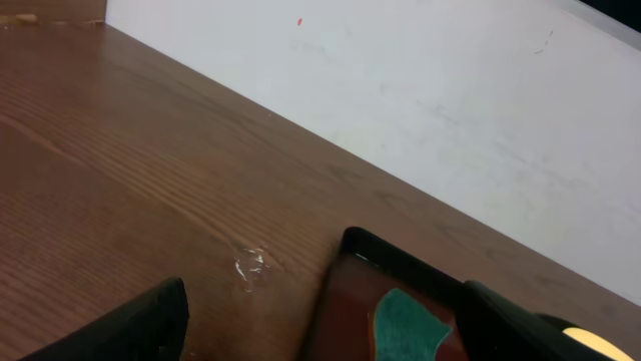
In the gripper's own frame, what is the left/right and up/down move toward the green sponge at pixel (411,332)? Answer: right by 0.078 meters and down by 0.174 meters
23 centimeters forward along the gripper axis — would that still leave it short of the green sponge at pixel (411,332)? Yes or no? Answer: no
